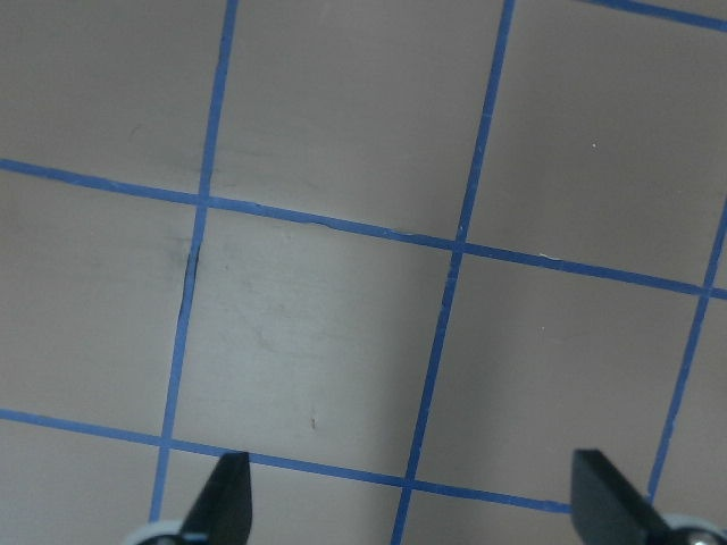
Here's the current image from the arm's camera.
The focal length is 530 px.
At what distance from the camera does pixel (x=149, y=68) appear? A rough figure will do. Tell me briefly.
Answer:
Along the camera's viewing axis, pixel (x=149, y=68) is 47 centimetres out.
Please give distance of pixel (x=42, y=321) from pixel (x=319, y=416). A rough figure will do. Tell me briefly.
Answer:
The real-world distance between pixel (x=42, y=321) and pixel (x=319, y=416) is approximately 28 centimetres.
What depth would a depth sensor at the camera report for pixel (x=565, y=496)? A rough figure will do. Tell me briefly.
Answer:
Pixel (x=565, y=496) is at a depth of 52 centimetres.
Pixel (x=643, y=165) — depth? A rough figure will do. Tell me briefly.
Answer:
Along the camera's viewing axis, pixel (x=643, y=165) is 48 centimetres out.
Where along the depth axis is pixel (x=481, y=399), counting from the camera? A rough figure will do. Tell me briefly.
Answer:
Pixel (x=481, y=399) sits 51 centimetres from the camera.
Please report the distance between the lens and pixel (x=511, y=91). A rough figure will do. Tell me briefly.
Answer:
Pixel (x=511, y=91) appears at a camera distance of 47 centimetres.
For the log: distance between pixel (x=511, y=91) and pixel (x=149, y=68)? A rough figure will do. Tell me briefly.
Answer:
The estimated distance from pixel (x=149, y=68) to pixel (x=511, y=91) is 32 centimetres.
